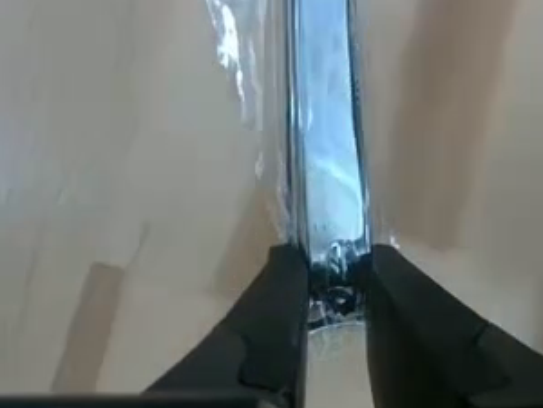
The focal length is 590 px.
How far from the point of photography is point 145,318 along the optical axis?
139 millimetres

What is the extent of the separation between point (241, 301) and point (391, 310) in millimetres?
21

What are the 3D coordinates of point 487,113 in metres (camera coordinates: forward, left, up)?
(0.158, -0.059, 0.025)

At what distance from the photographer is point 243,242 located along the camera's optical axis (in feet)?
0.47

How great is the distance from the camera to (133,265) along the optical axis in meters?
0.14

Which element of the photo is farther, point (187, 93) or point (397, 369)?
point (187, 93)

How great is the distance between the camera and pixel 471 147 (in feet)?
0.51

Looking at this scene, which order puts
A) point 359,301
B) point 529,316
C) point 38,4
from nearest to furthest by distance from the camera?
point 359,301
point 38,4
point 529,316

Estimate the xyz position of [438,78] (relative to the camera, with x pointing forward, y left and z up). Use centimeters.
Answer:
(15.5, -4.5, 3.4)

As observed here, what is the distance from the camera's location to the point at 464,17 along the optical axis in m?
0.16

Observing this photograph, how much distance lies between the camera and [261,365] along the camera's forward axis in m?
0.06

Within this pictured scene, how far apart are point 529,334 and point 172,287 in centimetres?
9.7

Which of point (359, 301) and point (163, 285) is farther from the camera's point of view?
point (163, 285)

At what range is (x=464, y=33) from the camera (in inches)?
6.16

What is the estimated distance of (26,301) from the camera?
13.4cm

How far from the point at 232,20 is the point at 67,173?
5.4 centimetres

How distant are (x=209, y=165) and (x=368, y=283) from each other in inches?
2.38

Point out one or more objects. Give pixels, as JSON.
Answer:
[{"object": "wrapped silvery tube", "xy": [323, 77]}]
